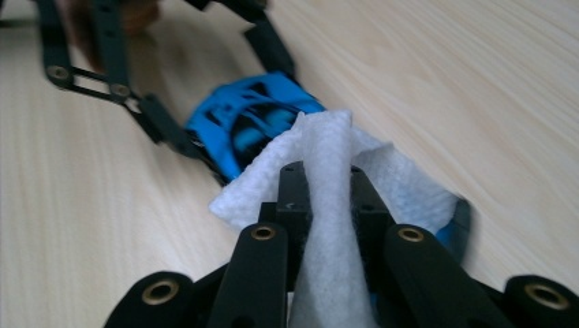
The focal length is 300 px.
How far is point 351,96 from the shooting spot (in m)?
0.188

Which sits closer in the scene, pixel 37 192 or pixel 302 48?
pixel 37 192

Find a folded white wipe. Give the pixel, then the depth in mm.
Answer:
(328,170), 88 mm

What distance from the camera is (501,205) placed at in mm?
146

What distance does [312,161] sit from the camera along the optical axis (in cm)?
9.4

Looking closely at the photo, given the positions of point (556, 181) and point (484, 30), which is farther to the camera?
point (484, 30)

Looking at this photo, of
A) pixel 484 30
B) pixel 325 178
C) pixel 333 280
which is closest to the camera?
pixel 333 280

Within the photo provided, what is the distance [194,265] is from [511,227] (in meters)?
0.151

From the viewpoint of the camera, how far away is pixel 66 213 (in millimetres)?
156

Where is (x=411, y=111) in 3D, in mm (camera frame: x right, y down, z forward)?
(74, -32, 179)

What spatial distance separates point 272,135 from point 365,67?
99 millimetres

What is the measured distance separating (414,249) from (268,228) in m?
0.032

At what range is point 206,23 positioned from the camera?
9.28 inches

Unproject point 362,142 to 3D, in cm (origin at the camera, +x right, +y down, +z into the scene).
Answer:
(2.8, -0.8, 11.5)

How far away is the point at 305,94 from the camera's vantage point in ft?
0.517

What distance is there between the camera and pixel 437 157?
0.530 feet

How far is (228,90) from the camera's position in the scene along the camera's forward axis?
0.533 feet

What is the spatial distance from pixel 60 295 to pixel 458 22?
29.7 centimetres
